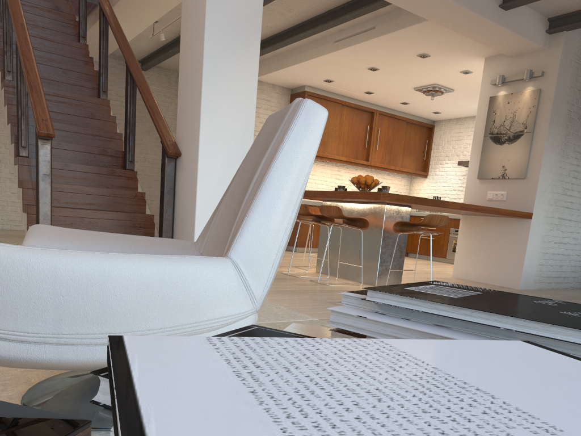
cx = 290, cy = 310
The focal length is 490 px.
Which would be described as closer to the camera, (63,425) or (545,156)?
(63,425)

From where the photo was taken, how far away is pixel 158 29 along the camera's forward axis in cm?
698

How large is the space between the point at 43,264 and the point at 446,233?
914 centimetres

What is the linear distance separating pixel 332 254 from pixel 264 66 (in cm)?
414

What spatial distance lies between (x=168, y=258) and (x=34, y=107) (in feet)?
9.51

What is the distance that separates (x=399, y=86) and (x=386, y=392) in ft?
28.4

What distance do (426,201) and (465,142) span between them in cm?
580

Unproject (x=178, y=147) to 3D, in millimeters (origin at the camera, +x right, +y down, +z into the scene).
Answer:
(-876, -1273, 3867)

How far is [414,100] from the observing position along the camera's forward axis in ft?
28.7

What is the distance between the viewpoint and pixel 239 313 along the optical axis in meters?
1.38

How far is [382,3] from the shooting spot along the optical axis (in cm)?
518

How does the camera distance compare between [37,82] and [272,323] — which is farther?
[37,82]

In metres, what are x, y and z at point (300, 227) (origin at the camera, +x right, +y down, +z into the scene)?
(0.18, -1.45, 8.71)

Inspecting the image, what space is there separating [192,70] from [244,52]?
0.40m

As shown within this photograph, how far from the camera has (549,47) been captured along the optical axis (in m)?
5.61

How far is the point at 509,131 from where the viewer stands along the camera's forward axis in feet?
19.7

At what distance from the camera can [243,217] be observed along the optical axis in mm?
1422

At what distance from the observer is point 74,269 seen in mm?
1106

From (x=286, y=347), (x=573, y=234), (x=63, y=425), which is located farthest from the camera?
(x=573, y=234)

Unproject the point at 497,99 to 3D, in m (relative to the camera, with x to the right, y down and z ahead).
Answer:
(2.57, -2.61, 6.12)

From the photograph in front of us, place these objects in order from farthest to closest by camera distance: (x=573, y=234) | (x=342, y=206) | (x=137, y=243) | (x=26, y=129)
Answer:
(x=573, y=234), (x=342, y=206), (x=26, y=129), (x=137, y=243)

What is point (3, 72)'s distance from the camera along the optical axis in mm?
4941

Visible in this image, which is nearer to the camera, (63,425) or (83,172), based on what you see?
(63,425)
